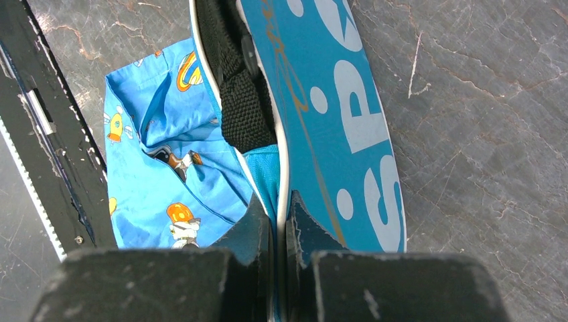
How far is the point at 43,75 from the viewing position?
1.322 feet

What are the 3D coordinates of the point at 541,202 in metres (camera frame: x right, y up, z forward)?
(0.253, -0.039, 0.280)

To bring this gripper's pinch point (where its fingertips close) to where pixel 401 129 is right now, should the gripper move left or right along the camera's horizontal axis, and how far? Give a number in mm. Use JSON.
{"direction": "right", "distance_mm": 127}

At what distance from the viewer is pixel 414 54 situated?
30.0 cm

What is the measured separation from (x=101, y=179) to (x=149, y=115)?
130mm

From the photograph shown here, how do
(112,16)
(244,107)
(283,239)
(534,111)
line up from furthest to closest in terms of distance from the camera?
(112,16)
(534,111)
(244,107)
(283,239)

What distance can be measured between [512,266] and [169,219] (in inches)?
14.59

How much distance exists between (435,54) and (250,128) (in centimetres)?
26.8

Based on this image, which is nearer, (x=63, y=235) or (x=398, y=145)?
(x=398, y=145)

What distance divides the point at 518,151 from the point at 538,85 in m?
0.065

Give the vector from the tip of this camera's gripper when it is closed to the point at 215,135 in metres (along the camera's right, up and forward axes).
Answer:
(-0.078, 0.048, 0.193)

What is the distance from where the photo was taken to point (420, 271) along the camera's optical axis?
3.2 cm

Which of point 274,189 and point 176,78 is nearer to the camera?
point 274,189

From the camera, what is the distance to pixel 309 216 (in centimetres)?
10.5

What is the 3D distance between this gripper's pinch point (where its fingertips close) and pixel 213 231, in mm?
216

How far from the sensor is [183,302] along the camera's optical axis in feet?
0.100

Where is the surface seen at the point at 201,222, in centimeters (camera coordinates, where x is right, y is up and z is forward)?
(-9.4, -7.0, 33.5)

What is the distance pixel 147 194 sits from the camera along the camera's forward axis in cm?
34.5

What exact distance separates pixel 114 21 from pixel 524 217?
1.726 ft

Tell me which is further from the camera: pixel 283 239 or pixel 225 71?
pixel 225 71

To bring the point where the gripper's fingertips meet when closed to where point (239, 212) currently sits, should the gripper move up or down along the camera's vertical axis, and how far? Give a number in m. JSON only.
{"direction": "down", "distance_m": 0.040}

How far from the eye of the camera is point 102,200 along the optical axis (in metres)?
0.388

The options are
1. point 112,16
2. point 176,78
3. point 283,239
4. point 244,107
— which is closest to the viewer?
point 283,239

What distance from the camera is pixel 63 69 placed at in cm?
39.6

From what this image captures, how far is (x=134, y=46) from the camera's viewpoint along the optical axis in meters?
0.371

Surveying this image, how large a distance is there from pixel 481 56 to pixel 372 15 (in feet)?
0.384

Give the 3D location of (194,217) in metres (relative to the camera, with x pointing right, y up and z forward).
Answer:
(-0.101, -0.064, 0.332)
